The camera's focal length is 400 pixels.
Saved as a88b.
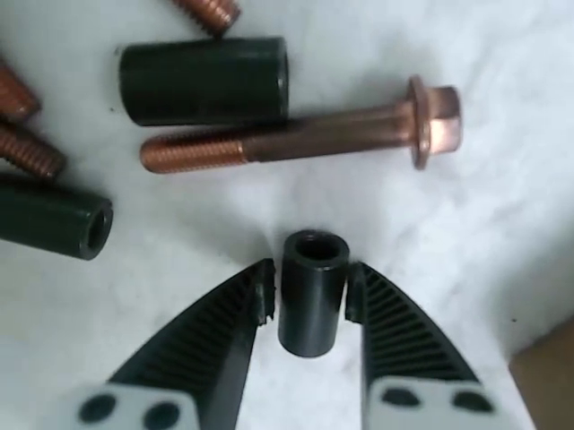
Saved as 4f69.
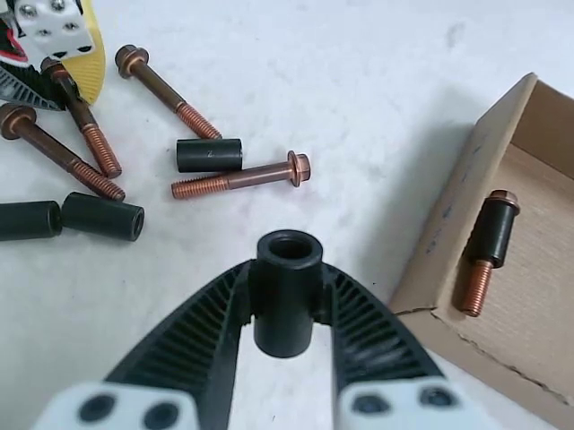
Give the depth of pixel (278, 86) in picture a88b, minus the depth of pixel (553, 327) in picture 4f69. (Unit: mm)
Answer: -140 mm
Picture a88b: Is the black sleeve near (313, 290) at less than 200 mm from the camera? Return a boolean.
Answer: True
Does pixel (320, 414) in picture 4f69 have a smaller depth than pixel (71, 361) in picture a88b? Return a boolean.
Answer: False
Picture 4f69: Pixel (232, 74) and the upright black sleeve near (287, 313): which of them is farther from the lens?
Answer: Pixel (232, 74)
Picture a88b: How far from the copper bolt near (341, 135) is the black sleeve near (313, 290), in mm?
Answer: 43 mm
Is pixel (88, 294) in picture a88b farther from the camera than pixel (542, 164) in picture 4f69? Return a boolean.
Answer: False
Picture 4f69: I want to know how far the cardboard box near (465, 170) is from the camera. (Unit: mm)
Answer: 221 mm
